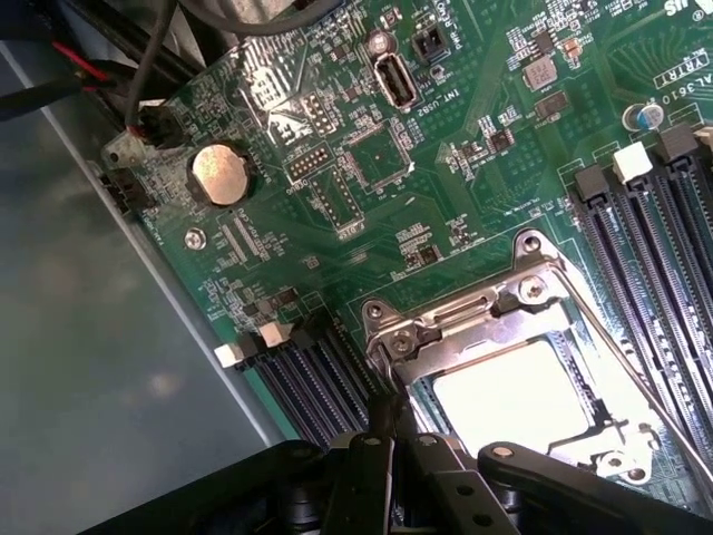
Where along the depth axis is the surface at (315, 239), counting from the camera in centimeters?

15.1 centimetres.

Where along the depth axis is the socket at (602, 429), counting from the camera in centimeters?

14.6 centimetres.

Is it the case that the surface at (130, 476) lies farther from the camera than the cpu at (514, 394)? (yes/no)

No.

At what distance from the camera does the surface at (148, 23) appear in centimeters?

15.3 centimetres.

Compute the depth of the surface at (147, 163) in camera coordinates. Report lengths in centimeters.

15.5 centimetres.

